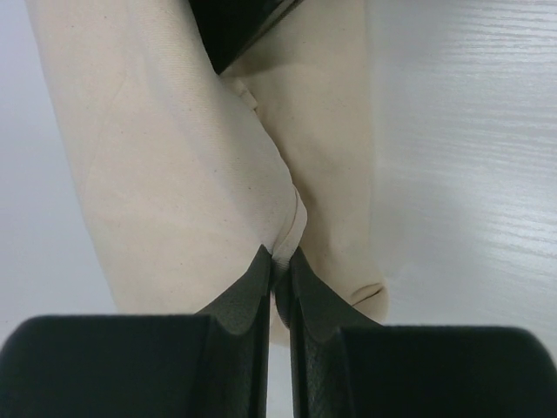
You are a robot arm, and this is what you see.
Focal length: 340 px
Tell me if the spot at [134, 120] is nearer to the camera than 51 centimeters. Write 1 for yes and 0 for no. 1
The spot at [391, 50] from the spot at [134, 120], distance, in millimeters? approx 155 millimeters
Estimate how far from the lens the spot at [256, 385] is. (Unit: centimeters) The depth is 8.0 centimeters.
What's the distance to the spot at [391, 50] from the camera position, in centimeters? It's 18.5 centimeters away.
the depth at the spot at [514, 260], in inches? Somewhere near 7.2 inches.
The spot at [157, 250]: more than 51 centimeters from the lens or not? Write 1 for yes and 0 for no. 0
